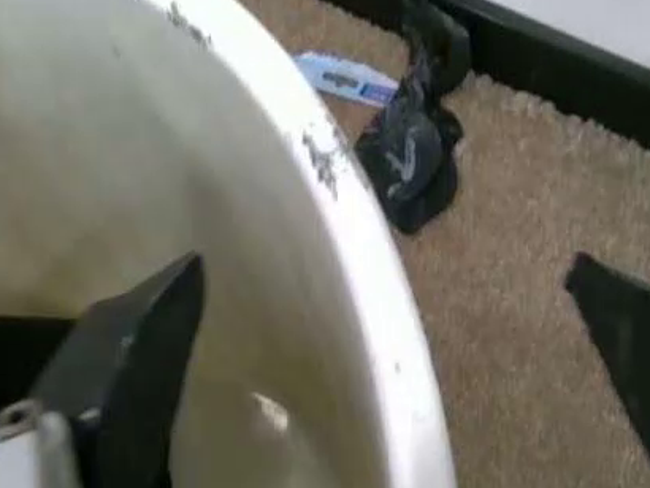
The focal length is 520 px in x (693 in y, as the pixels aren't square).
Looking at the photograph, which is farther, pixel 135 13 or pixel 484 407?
pixel 484 407

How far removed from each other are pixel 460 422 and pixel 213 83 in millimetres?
274

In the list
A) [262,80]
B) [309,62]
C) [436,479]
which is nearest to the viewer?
[436,479]

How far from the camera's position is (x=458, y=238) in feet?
1.26

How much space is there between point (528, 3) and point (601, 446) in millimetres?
230

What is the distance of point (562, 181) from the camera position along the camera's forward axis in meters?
0.38

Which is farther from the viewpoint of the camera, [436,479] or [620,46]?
[620,46]

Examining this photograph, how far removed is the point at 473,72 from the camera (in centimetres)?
41.9

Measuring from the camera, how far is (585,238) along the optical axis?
1.212ft

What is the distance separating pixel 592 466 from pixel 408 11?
0.28 metres

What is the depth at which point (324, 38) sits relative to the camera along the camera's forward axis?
453 mm

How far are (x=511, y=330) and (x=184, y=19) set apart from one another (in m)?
0.30

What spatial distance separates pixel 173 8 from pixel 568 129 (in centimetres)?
34.9

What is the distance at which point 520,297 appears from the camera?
1.192 ft

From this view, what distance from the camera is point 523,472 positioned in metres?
0.33

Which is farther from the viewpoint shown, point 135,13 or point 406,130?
point 406,130

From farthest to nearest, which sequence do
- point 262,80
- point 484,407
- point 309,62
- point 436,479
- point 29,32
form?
point 309,62
point 484,407
point 29,32
point 262,80
point 436,479

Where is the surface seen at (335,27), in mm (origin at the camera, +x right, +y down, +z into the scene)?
(9, -140, 454)

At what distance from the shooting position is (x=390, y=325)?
9.8 centimetres

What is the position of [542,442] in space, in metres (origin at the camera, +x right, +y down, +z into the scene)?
(0.143, 0.098, 0.332)

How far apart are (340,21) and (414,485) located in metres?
0.41

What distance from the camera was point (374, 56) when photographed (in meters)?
0.44

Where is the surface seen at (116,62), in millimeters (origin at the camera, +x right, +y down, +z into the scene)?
(-59, -38, 148)
